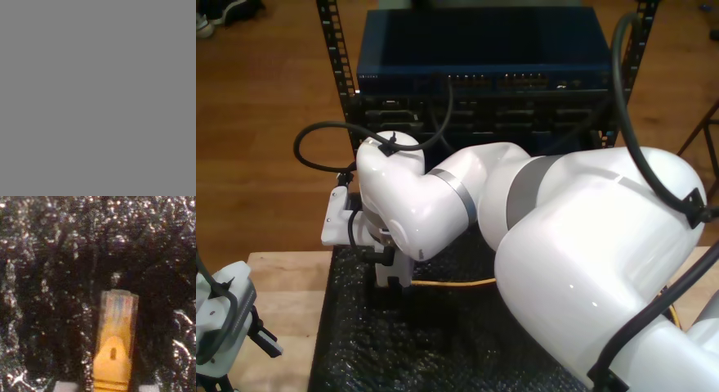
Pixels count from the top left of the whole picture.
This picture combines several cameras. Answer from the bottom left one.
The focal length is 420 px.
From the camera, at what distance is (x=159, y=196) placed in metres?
0.130

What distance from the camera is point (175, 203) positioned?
0.427ft

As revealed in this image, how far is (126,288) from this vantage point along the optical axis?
13.8 cm

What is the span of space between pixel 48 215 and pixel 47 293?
0.025 m

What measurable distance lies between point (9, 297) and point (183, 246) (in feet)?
0.191

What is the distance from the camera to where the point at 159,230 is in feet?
0.436

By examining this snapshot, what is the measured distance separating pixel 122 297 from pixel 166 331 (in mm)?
21

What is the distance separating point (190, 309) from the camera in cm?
14.1

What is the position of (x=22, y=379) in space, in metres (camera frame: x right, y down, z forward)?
(-0.026, 0.030, 0.147)

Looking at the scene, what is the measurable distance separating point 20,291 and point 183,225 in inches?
2.20

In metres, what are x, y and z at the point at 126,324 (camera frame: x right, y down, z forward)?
(0.009, 0.010, 0.135)

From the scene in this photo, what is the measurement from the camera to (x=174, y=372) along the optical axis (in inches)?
5.87

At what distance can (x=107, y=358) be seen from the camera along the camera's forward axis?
0.431 ft

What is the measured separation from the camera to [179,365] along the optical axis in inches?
5.84
